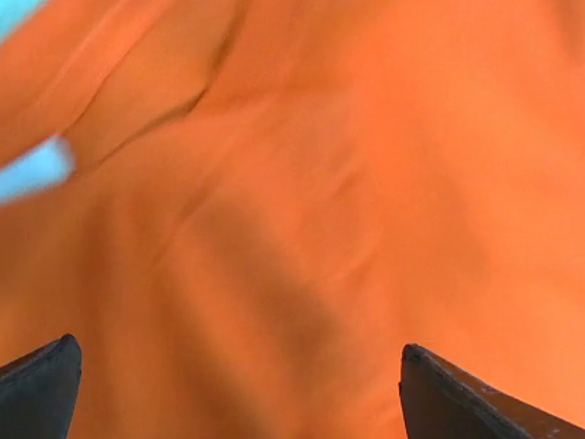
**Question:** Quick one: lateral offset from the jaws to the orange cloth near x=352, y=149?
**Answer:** 0.037 m to the right, approximately.

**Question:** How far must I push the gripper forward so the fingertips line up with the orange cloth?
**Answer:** About 0.077 m, forward only.

